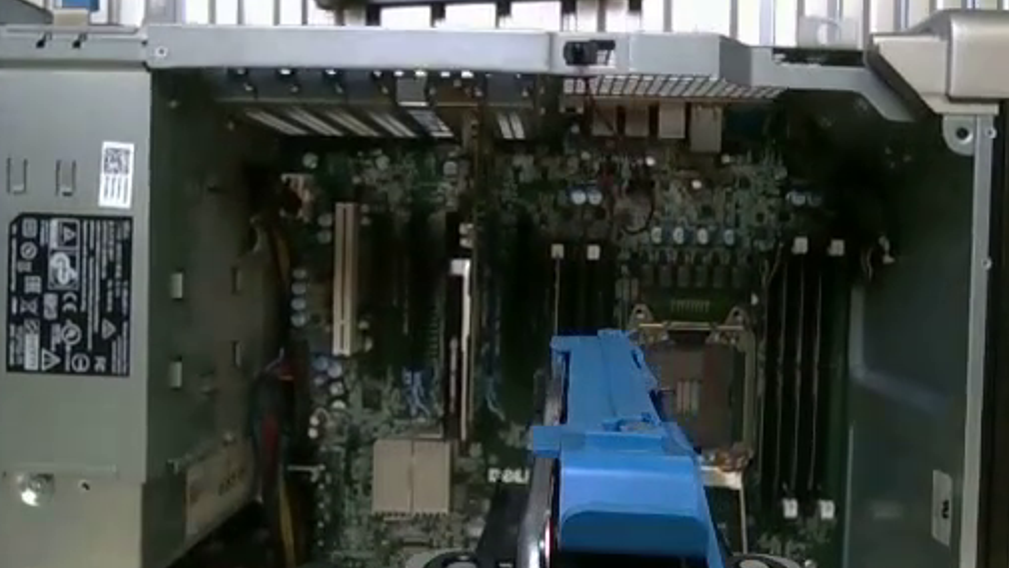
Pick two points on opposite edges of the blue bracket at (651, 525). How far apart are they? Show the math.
Physical span ≈ 2.1 cm
Opposite edges: (555, 533), (710, 521)
Apparent span = √((710 - 555)² + (533 - 521)²) = 155 px
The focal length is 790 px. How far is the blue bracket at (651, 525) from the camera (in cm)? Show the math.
Depth = focal length × physical span / apparent span = 790 × 2.1 / 155 = 10.7 cm
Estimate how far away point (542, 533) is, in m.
0.118
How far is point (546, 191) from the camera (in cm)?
45.9
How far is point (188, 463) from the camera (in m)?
0.355
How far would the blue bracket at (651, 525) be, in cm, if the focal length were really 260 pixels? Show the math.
Depth = focal length × physical span / apparent span = 260 × 2.1 / 155 = 3.5 cm
